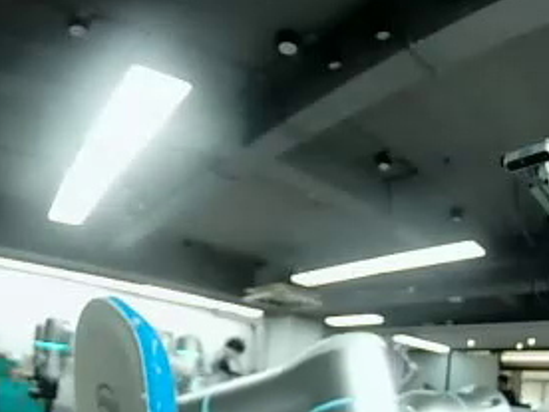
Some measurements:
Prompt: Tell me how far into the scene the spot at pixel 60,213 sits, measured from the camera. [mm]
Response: Around 3213 mm.

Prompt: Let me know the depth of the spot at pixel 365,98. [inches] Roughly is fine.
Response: Around 97 in.

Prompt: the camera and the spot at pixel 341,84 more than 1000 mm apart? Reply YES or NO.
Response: YES.

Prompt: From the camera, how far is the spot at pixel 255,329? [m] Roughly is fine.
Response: Around 6.45 m.

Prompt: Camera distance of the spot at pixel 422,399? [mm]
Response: Around 545 mm.

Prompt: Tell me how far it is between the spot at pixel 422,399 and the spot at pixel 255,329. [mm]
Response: Around 6156 mm.

